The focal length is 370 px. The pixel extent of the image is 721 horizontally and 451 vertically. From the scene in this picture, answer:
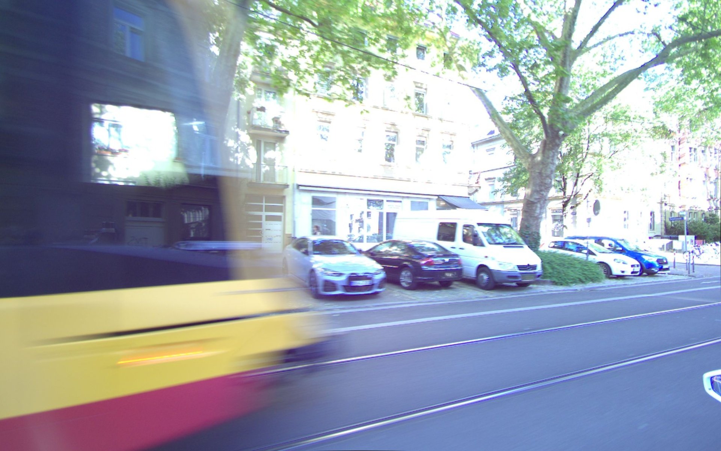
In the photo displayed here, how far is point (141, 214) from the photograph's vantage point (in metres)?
1.85

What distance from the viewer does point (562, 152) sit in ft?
95.0

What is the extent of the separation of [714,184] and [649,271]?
41793 mm

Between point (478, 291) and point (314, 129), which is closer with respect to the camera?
point (314, 129)

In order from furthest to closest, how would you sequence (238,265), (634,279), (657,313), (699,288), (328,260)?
(634,279) → (699,288) → (657,313) → (328,260) → (238,265)

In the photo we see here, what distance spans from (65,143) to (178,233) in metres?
0.59

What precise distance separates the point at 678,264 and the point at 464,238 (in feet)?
53.5

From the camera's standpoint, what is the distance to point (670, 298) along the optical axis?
8918mm

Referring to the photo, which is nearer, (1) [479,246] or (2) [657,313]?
(2) [657,313]

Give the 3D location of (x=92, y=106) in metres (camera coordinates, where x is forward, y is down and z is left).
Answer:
(1.70, -0.54, 1.25)

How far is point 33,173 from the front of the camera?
156 centimetres

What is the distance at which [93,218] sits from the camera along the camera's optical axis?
5.55ft

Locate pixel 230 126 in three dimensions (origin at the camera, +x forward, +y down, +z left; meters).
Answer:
(2.02, -0.53, 0.73)

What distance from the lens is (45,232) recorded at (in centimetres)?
157

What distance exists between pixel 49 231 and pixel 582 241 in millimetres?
17905

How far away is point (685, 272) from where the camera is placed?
1640 centimetres

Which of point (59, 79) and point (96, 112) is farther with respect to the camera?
point (96, 112)

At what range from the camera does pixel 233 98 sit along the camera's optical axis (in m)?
2.08

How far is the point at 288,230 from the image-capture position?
2.16 metres

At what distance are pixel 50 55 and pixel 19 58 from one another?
4.2 inches

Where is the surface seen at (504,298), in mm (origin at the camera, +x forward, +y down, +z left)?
(9451, 1729, -3616)

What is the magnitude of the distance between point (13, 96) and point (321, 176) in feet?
5.05

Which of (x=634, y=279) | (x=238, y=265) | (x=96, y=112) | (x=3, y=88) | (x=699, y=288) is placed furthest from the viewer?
(x=634, y=279)
